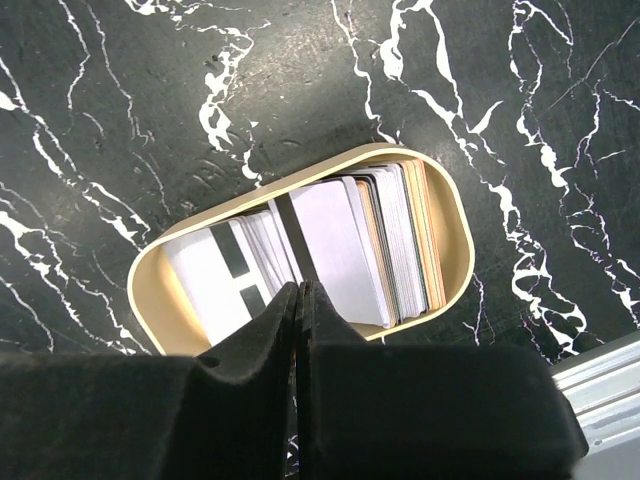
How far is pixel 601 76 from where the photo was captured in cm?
21.9

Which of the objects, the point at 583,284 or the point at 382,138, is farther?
the point at 583,284

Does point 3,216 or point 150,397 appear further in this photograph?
point 3,216

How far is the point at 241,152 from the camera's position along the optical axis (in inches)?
9.22

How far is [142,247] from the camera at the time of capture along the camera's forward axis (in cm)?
25.5

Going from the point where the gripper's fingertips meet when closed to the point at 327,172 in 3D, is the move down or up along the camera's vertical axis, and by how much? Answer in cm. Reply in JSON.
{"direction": "up", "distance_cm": 5.2}

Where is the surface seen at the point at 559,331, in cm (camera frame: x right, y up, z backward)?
(17.0, -6.3, -27.8)

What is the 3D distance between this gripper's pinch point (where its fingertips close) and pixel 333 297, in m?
0.086

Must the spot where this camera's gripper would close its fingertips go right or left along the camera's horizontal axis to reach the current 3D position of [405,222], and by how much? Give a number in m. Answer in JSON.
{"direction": "right", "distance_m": 0.050}

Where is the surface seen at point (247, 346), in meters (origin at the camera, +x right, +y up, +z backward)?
(-0.016, -0.022, -0.085)

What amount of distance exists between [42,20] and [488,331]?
0.332 metres

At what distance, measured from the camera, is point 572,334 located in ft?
0.915

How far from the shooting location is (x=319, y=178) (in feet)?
0.642

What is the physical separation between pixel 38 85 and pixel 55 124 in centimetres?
2.2

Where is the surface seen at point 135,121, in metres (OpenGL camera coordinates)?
(-0.108, 0.071, -0.228)

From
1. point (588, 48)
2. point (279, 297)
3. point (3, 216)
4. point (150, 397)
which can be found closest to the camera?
point (150, 397)

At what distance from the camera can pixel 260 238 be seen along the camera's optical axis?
23.1cm

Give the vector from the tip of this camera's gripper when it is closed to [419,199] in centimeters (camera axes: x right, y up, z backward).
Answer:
(5.6, 3.8, -4.3)

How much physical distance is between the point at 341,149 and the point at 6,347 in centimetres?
27.7

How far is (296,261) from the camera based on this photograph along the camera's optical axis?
9.27 inches

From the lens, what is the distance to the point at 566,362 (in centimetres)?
28.8

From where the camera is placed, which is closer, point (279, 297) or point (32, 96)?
point (279, 297)

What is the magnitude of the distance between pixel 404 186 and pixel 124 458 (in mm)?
176

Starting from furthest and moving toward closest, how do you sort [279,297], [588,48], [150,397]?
[588,48], [279,297], [150,397]

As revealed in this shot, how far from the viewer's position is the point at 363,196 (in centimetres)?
19.5

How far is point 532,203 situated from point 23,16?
12.18 inches

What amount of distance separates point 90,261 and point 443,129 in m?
0.239
